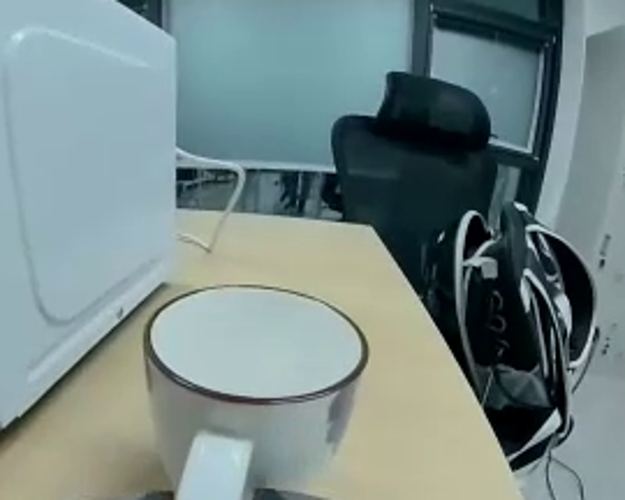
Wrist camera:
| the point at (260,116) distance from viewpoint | 95 inches |
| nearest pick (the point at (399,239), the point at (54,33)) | the point at (54,33) |
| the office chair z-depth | 38 inches |
